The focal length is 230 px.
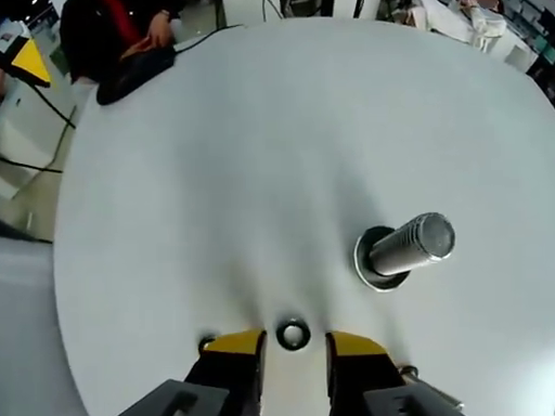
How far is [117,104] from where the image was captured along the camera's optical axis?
20.2cm

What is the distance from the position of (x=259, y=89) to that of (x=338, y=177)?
108 mm

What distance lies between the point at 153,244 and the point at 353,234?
13.1cm

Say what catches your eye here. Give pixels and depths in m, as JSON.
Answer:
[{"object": "washer", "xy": [294, 334], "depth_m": 0.115}, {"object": "table", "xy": [255, 132], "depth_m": 0.166}, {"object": "bolt", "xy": [409, 245], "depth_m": 0.073}]

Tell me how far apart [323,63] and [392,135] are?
0.107 metres

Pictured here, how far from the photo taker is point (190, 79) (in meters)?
0.199

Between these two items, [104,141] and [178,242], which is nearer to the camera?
[178,242]

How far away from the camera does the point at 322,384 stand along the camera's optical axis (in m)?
0.103

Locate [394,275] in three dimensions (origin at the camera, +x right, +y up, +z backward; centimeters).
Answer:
(6.2, -3.5, -10.8)

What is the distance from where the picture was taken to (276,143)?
161 millimetres

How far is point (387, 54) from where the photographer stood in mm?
210

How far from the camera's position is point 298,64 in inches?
7.79

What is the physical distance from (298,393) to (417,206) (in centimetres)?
14.5

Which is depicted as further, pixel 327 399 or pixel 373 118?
pixel 373 118

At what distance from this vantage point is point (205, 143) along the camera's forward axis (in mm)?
165

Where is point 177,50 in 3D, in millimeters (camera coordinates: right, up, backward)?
(-132, 212, -230)

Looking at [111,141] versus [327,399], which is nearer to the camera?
[327,399]

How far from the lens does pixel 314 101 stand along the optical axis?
0.579 ft
